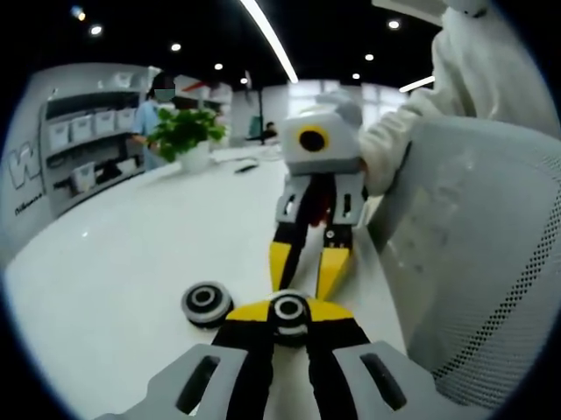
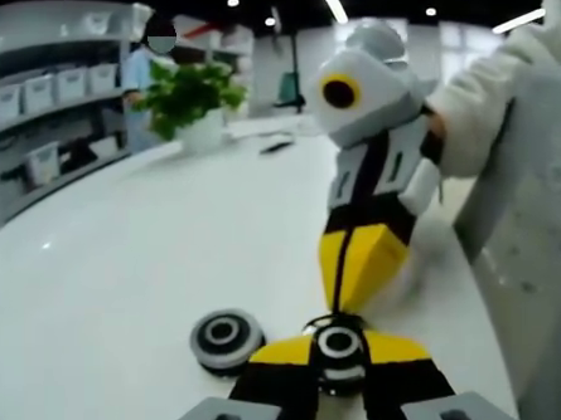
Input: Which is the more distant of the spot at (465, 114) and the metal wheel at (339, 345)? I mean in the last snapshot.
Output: the spot at (465, 114)
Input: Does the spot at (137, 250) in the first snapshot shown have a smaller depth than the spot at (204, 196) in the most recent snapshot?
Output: yes
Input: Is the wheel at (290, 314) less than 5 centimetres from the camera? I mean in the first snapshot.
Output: no
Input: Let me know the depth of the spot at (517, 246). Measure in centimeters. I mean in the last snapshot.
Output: 15.2 centimetres
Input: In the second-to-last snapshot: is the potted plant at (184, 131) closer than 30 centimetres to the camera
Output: no
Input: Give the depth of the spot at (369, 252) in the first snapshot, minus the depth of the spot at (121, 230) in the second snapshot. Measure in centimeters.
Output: -13.2 centimetres
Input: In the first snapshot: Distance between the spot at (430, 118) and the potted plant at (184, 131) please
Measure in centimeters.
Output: 77.8 centimetres
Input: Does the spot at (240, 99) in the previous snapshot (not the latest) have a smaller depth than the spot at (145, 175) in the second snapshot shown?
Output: no
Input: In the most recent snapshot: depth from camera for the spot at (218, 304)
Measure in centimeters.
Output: 18.4 centimetres
